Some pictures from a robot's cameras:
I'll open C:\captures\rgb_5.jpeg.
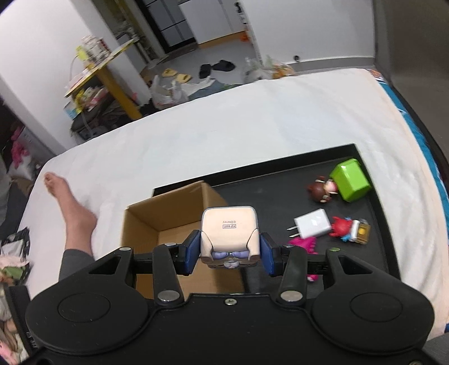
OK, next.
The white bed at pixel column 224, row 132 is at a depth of 515 mm.
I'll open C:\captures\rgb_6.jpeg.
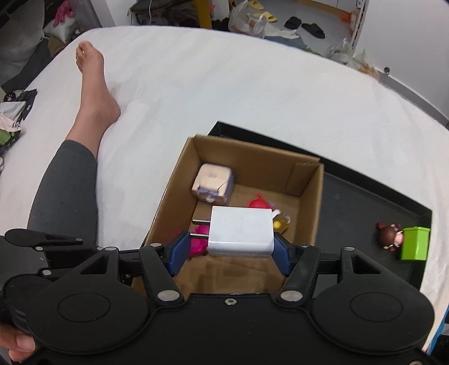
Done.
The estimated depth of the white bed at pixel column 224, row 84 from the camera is 431 mm.
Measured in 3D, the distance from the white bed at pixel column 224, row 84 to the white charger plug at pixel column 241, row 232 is 395 mm.
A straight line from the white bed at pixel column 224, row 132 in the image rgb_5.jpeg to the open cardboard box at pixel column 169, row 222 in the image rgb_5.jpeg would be 268 mm long.
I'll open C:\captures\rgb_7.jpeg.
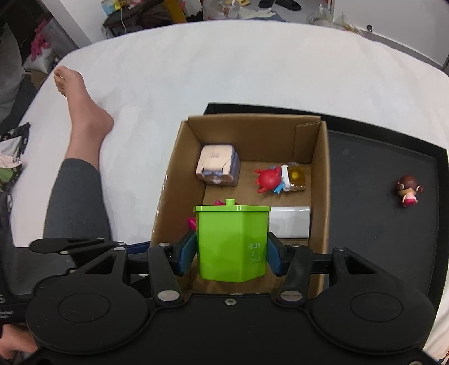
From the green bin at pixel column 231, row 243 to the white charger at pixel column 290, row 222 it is 133 mm.
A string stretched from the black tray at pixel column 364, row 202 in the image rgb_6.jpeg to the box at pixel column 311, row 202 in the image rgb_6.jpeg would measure 148 mm.
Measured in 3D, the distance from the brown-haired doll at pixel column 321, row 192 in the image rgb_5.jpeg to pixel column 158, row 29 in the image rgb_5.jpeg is 3456 mm.
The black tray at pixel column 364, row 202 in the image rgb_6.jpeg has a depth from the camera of 289 mm.
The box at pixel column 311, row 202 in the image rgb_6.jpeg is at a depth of 217 mm.
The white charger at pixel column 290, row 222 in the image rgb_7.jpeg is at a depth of 232 mm.
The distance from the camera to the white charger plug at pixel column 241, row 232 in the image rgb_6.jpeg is 133 mm.
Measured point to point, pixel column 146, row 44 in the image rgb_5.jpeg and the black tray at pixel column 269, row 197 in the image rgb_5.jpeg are 3367 mm apart.
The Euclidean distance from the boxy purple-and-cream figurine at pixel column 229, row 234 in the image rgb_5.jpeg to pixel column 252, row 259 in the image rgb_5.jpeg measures 22 mm.
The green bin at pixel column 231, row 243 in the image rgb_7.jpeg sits 118 mm from the camera.
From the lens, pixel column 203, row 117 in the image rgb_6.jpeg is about 392 mm away.
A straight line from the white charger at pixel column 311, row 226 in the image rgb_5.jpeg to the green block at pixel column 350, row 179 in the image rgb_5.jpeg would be 93 mm long.
